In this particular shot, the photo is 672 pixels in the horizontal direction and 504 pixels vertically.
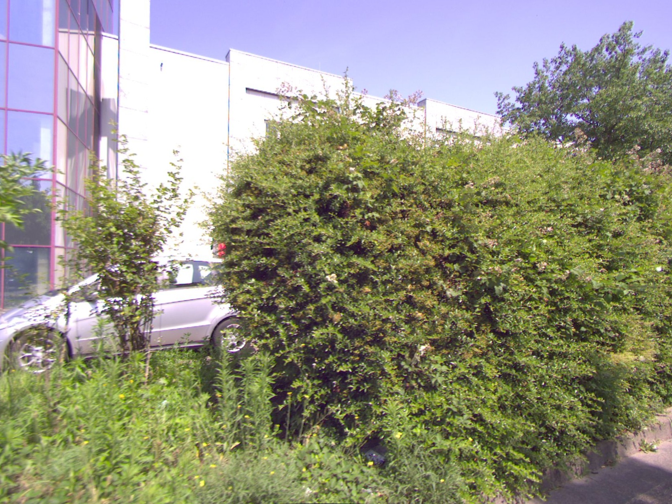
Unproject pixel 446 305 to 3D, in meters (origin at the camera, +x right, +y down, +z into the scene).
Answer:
(0.76, 0.36, 2.88)

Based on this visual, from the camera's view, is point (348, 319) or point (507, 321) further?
point (507, 321)

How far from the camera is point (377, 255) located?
285 centimetres

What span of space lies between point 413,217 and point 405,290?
55 cm

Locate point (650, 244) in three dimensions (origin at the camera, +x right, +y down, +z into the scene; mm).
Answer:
(3113, -75, 4184)

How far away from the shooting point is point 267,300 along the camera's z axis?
2763mm

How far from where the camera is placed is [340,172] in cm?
298

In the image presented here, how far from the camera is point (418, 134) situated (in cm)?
331

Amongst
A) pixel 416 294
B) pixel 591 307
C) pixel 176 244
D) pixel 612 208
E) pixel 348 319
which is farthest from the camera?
pixel 612 208

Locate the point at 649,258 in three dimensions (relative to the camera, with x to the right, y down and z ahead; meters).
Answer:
(3.05, 0.06, 4.11)

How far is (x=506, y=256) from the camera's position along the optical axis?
3.07 m

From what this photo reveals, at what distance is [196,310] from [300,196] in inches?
159

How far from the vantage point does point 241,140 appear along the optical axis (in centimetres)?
367

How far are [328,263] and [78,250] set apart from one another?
6.64ft

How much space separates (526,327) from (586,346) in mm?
789

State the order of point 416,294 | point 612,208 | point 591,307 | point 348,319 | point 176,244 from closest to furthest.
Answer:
1. point 348,319
2. point 416,294
3. point 591,307
4. point 176,244
5. point 612,208

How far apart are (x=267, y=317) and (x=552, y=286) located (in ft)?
7.06

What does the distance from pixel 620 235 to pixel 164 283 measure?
410 cm

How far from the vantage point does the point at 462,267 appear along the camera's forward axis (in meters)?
3.00

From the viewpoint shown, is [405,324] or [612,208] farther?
[612,208]

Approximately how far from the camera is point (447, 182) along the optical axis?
3.38 metres

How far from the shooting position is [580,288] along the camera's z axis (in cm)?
314

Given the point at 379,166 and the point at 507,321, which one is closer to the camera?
the point at 507,321
